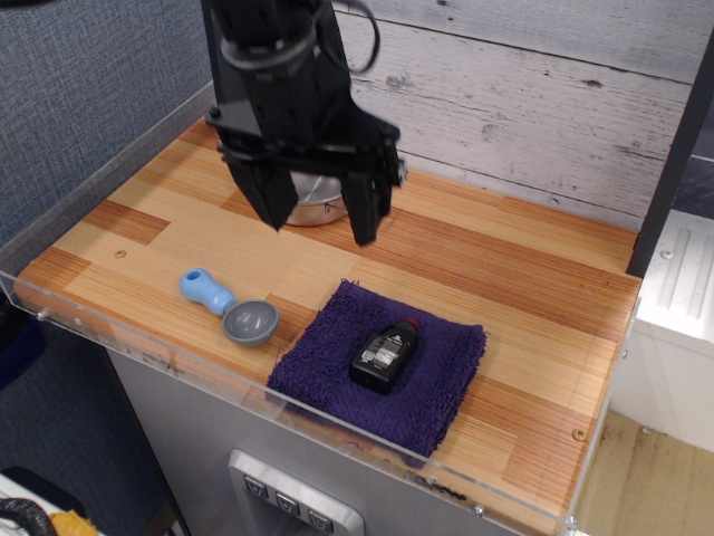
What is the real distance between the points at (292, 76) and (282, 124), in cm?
2.8
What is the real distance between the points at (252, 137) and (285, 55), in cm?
7.4
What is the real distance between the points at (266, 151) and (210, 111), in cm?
3.4
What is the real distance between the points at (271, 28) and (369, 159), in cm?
7.2
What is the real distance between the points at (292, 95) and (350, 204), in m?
0.06
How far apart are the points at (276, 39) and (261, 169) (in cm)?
8.5
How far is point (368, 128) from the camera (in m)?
0.30
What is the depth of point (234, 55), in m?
0.28
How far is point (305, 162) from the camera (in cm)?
32.6
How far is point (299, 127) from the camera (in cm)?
30.0
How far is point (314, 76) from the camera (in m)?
0.29
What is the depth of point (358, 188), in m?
0.31
